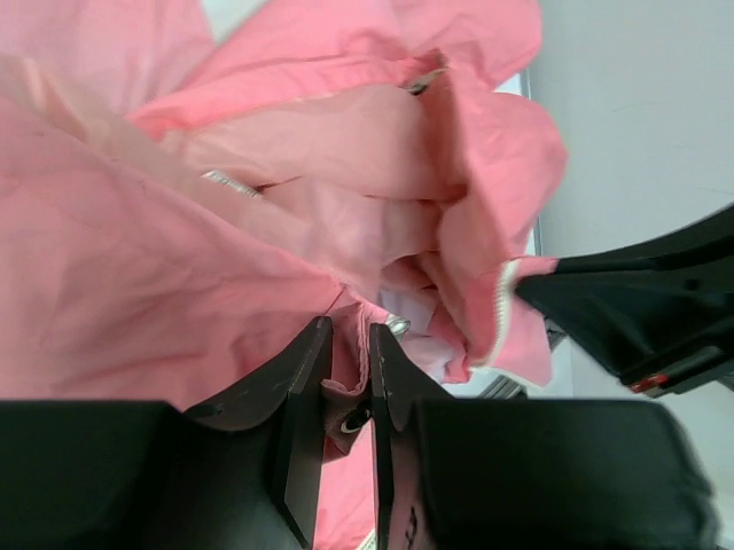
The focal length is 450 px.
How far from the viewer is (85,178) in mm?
177

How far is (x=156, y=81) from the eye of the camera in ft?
0.871

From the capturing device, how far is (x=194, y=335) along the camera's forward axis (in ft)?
0.602

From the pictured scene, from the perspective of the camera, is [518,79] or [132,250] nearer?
[132,250]

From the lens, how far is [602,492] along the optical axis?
0.100ft

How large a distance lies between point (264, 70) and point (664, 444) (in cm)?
30.1

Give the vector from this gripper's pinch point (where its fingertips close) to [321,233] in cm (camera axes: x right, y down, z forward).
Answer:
(-2.0, -4.3, 10.5)

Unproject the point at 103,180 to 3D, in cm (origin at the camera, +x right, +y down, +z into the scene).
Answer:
(-10.3, -3.9, 17.5)

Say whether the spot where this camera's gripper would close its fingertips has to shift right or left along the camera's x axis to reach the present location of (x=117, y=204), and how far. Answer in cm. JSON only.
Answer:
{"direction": "left", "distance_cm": 9.2}

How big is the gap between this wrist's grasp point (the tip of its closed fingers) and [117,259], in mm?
101

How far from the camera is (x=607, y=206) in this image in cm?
72.4

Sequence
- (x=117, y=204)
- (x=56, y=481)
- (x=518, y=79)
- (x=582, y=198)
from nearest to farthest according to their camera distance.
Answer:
(x=56, y=481) → (x=117, y=204) → (x=518, y=79) → (x=582, y=198)

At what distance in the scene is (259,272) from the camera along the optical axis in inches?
6.47

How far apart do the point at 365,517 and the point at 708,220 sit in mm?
304

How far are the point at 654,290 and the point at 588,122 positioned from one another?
0.582m

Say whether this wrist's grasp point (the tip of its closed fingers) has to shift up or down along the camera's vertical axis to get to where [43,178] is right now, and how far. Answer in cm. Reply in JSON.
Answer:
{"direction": "up", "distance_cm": 5.8}

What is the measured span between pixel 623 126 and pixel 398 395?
2.445 ft

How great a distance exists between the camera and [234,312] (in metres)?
0.176

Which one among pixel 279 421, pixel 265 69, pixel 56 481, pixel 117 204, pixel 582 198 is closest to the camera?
pixel 56 481

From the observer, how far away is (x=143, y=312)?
18.3cm

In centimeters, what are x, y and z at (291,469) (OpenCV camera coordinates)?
(-1.2, 3.1, 7.4)

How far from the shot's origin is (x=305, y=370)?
0.324 ft

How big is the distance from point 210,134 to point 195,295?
0.383 feet

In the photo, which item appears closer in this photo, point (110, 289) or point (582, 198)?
point (110, 289)

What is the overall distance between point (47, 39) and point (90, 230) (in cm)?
12.0

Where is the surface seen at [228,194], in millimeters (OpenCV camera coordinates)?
(-68, -42, 222)

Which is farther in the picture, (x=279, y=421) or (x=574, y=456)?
(x=279, y=421)
